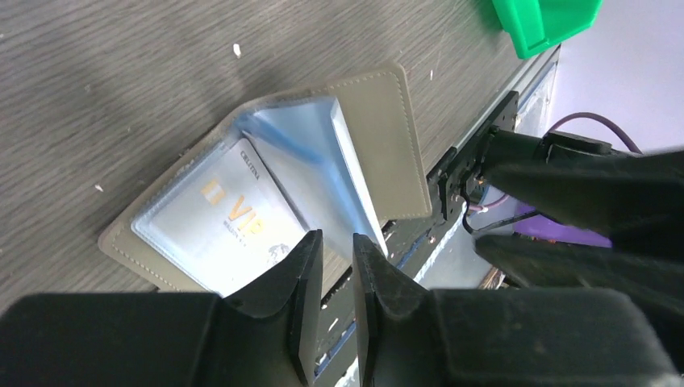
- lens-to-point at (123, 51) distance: 12.3 cm.
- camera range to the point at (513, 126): 48.4 cm.
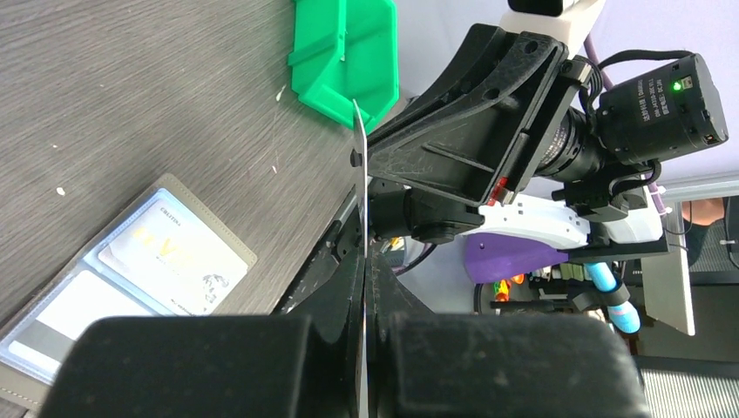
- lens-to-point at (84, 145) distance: 25.2 cm.
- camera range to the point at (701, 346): 366.1 cm.
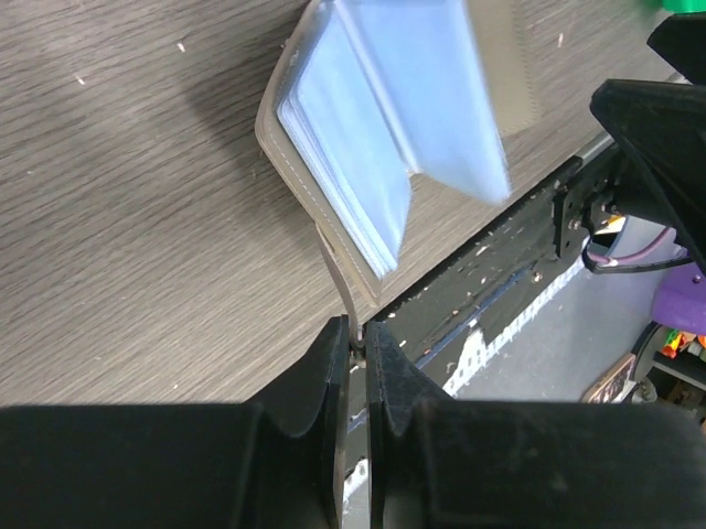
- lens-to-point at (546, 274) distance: 42.0 cm.
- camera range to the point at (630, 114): 15.5 cm.
